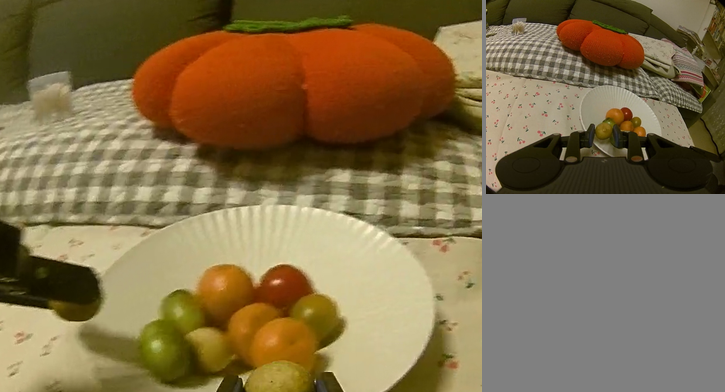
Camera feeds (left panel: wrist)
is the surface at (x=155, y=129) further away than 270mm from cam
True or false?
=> true
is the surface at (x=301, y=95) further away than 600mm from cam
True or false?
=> false
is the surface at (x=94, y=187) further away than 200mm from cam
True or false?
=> true
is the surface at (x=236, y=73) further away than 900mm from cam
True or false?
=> false
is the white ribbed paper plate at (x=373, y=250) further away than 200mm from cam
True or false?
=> true
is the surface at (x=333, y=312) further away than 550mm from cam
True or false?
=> false
